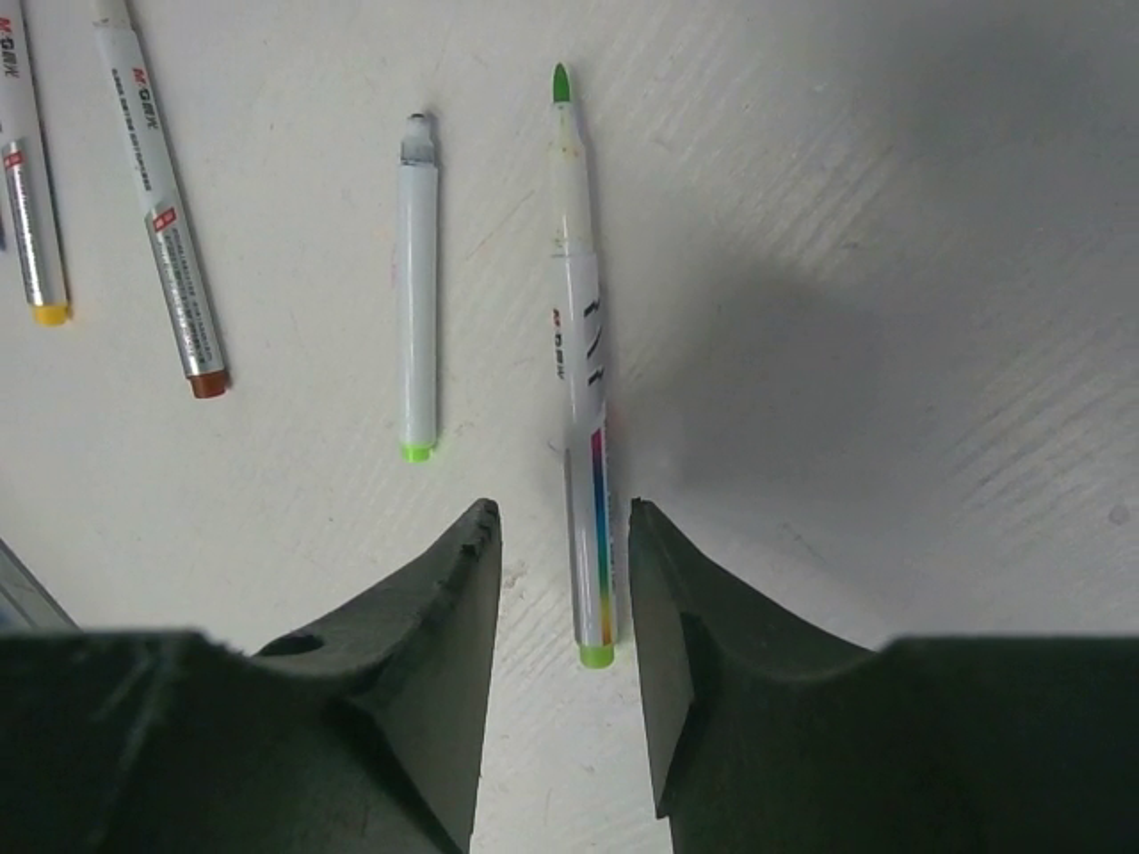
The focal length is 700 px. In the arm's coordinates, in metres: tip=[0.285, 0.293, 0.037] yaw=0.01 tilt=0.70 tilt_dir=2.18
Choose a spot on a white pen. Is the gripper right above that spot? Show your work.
White pen: pixel (417, 230)
Going straight down, the gripper lands at: (587, 494)
Offset right in the image ≈ -0.043 m
Offset up in the image ≈ 0.058 m
Image right, in the arm's axes = (cos(yaw), sin(yaw)) = (cos(0.01), sin(0.01)) = (1.000, 0.010)
Image up, in the arm's axes = (-sin(yaw), cos(yaw)) = (-0.010, 1.000)
Move = offset right × image right + offset up × image up = -0.043 × (1.000, 0.010) + 0.058 × (-0.010, 1.000) = (-0.044, 0.058) m
Target = tip + move = (0.285, 0.293) + (-0.044, 0.058) = (0.241, 0.351) m
Distance to move = √((-0.044)² + 0.058²) = 0.073 m
Lined up (within 0.02 m)? 0.073 ≥ 0.02, so no
